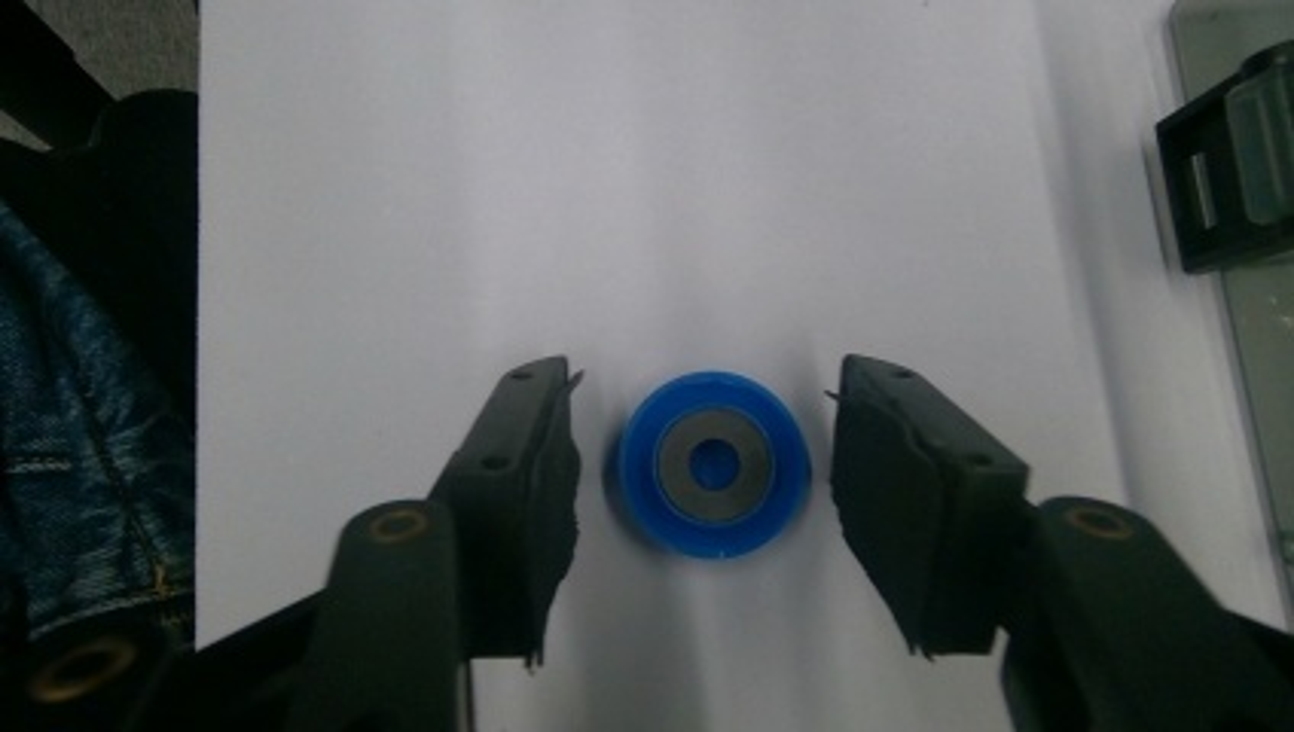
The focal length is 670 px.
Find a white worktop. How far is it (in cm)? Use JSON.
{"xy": [642, 184], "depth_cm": 11.7}
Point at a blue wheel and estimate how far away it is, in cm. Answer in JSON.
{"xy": [709, 465], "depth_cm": 10.5}
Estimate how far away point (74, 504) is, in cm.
16.9
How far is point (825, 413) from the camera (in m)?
0.11
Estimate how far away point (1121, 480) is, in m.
0.11
